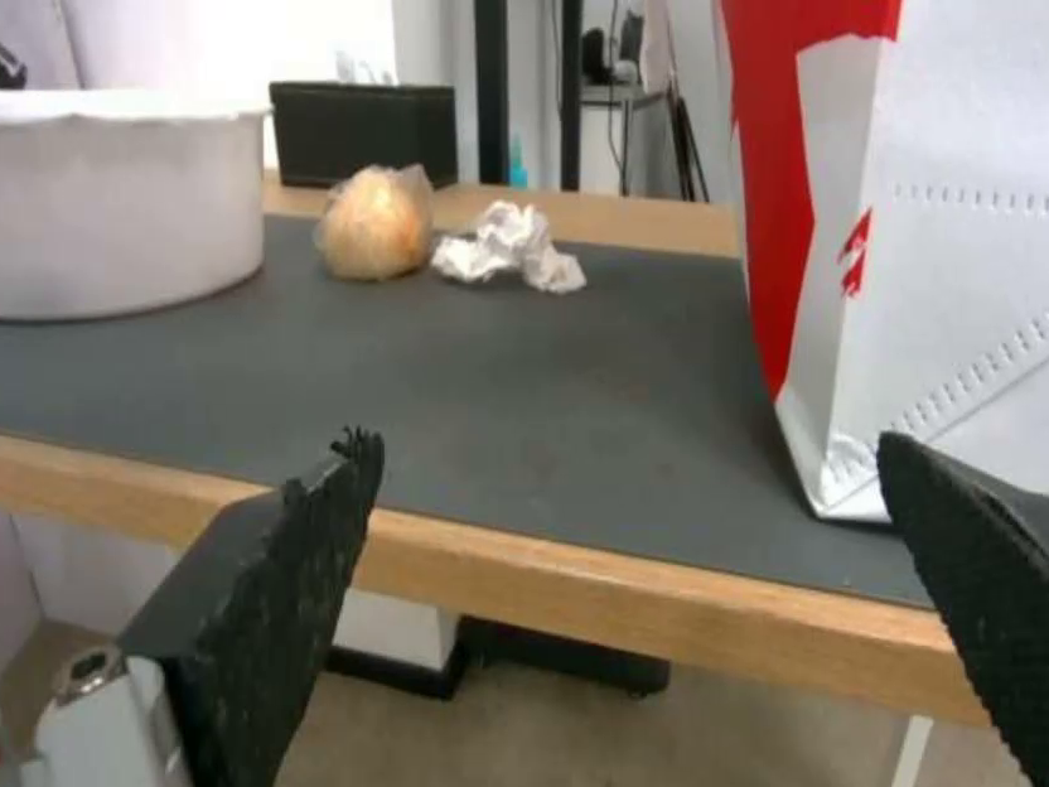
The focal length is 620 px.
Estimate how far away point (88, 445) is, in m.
0.295
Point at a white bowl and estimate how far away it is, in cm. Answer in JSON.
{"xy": [124, 193], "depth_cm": 37.2}
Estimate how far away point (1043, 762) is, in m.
0.082
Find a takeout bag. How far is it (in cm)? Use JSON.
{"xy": [965, 172], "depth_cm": 20.9}
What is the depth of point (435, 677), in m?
1.241
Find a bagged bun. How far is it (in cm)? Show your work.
Location: (376, 225)
Edges: (320, 222), (430, 222)
Apparent size = 430 − 320 = 110 px
Physical size ≈ 8.3 cm
Depth = focal length × physical size / apparent size = 620 × 8.3 / 110 = 46.8 cm
